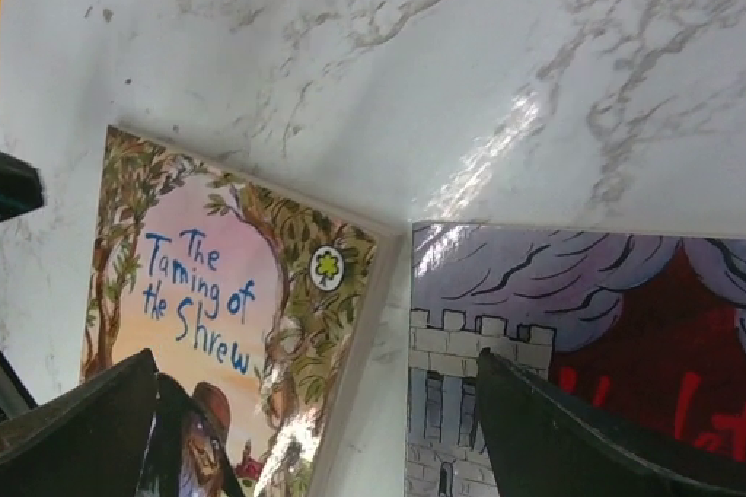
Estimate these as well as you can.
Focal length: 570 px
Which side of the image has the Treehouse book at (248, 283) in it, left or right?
left
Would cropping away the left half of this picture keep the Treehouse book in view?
no
